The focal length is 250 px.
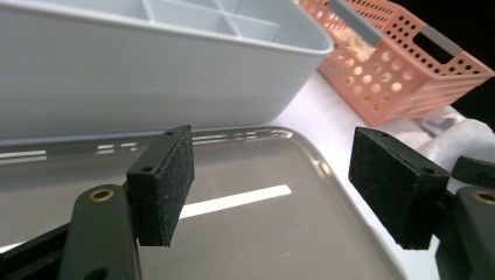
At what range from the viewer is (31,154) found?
0.127 meters

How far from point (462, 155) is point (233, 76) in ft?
0.757

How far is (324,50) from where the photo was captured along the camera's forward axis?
0.171 meters

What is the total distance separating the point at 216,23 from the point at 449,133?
9.26 inches

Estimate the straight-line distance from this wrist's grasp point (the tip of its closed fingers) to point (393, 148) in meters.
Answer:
0.048

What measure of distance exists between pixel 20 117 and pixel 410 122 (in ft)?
1.364

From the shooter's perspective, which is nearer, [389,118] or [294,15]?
[294,15]

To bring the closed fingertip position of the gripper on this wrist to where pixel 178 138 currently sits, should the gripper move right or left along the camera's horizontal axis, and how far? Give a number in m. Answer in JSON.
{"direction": "left", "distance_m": 0.035}

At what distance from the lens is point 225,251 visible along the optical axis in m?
0.137

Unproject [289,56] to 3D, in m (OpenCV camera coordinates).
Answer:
(0.026, -0.052, 0.156)

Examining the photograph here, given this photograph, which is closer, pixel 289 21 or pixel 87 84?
pixel 87 84

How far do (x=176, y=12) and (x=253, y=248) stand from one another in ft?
0.557

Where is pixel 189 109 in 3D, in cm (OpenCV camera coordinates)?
(-3.7, -2.0, 16.1)

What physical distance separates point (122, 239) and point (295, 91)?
166 millimetres

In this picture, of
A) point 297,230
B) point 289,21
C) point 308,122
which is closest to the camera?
point 297,230

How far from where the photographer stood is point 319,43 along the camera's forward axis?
197 mm

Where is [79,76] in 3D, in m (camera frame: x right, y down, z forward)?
(-0.076, -0.029, 0.113)

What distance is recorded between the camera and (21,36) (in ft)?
0.301

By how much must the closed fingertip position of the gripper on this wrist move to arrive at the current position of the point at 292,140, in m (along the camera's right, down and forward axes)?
(0.029, -0.001, 0.107)

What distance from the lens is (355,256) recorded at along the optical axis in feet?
0.552

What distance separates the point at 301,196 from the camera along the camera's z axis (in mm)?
184

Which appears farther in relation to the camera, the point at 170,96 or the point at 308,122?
the point at 308,122

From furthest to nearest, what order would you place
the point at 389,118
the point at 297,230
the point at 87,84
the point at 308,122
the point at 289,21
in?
the point at 389,118
the point at 308,122
the point at 289,21
the point at 297,230
the point at 87,84

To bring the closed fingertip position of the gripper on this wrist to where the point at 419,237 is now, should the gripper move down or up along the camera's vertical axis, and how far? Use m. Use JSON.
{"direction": "down", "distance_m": 0.027}

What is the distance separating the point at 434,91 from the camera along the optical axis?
292 millimetres

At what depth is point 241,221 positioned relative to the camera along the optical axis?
0.497ft

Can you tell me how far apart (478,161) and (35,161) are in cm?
33.0
